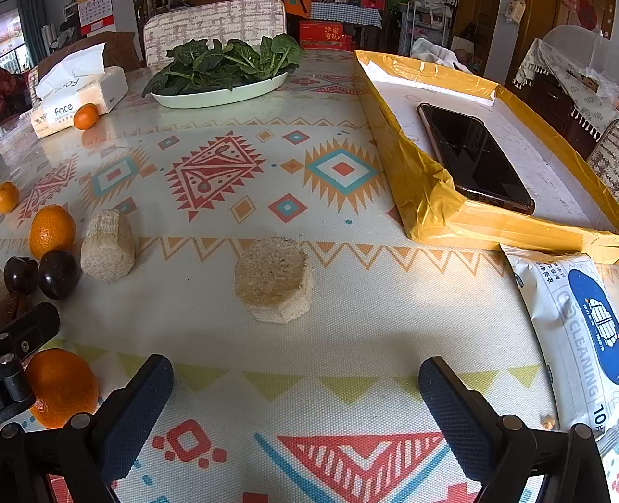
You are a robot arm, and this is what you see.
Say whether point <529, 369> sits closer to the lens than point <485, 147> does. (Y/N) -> Y
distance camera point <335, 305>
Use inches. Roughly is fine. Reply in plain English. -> About 5 inches from the camera.
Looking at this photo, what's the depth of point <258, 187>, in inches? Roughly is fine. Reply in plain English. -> I'd say 7 inches.
